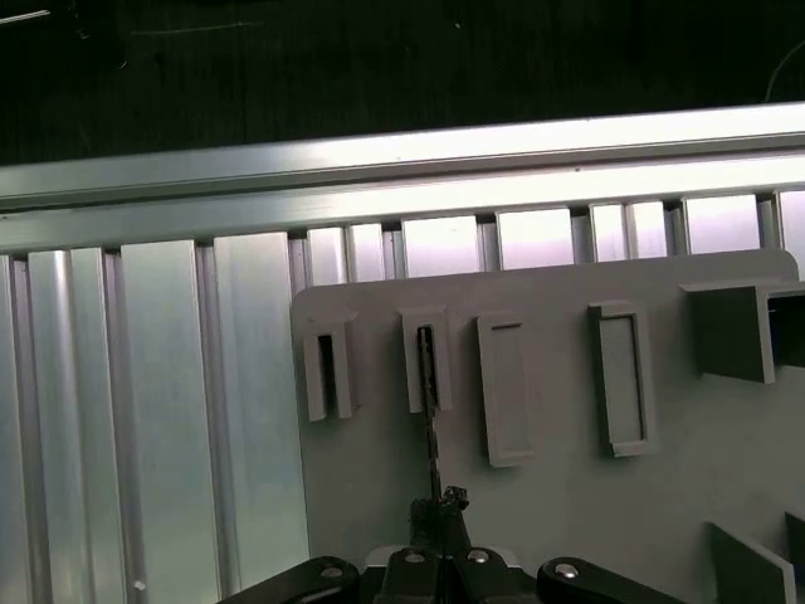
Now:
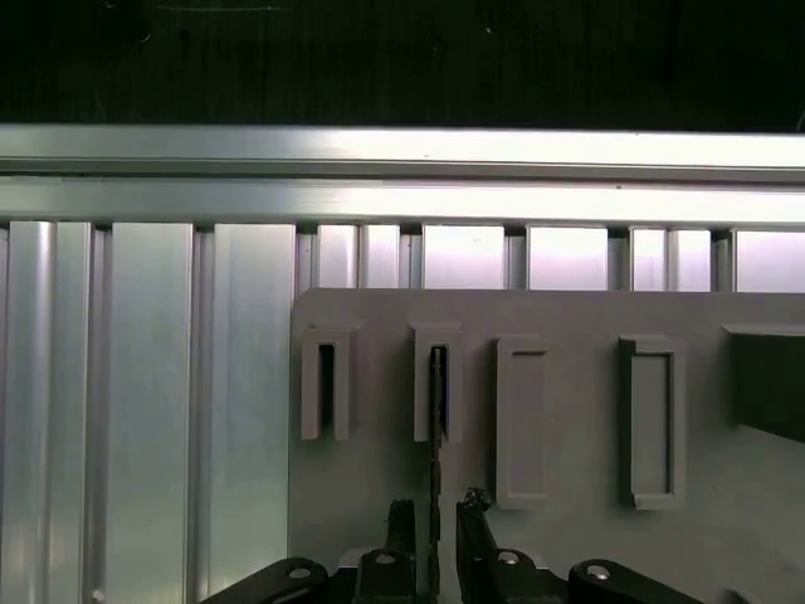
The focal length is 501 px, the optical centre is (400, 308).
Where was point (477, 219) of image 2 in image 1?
[450, 211]
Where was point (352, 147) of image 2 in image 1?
[331, 156]
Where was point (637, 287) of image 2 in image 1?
[600, 258]
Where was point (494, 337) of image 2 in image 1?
[475, 316]
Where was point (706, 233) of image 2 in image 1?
[659, 204]
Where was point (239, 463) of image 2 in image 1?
[256, 452]
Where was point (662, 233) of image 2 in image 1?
[619, 208]
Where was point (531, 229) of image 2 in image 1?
[500, 215]
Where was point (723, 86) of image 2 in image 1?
[691, 59]
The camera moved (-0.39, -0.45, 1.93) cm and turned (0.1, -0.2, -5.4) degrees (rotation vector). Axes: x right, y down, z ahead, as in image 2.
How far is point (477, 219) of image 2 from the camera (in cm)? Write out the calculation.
Match in image 1: (450, 211)
Lens distortion: small
With the camera's turn undone = (450, 211) rotated by (-0.1, 0.2, 5.4) degrees = (461, 217)
Shift in x = 461 − 477 = -16 px
Pixels from centre = 461 − 400 = 61 px
Depth = (focal length × move right − pixels from centre × move ahead) ÷ shift = (501 × (-0.39) − 61 × 1.93) ÷ (-16) = (-195.39 − 117.73) ÷ (-16) = -313.12 ÷ (-16) = 19.6 cm
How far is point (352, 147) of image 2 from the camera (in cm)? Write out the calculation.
Match in image 1: (331, 156)
Lens distortion: small
With the camera's turn undone = (331, 156) rotated by (-0.1, 0.2, 5.4) degrees = (347, 151)
Shift in x = 347 − 352 = -5 px, too small to triangulate
Depth ≈ 18.8 cm
